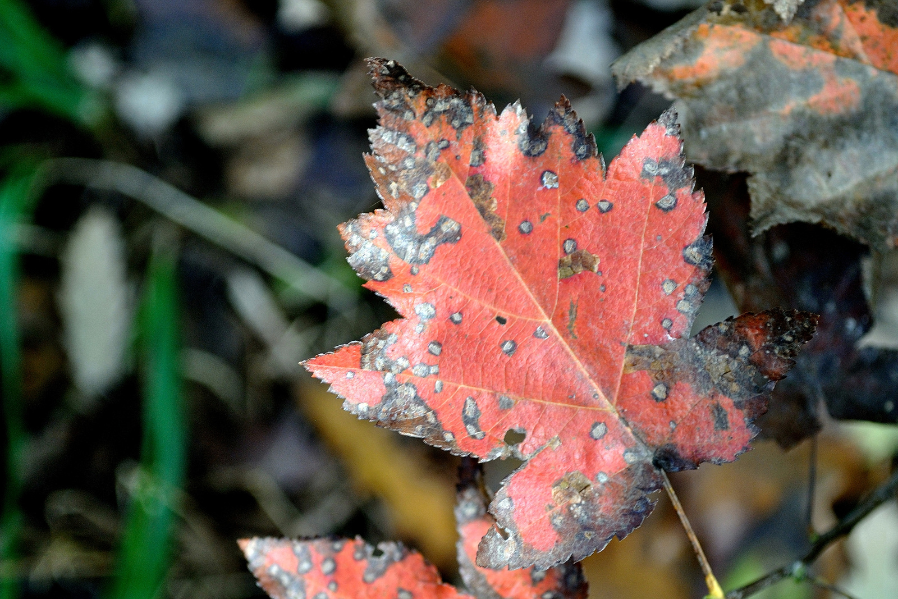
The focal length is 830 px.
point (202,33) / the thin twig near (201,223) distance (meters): 0.05
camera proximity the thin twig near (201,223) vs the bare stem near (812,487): bare stem
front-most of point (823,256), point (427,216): point (427,216)
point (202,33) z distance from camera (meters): 0.21
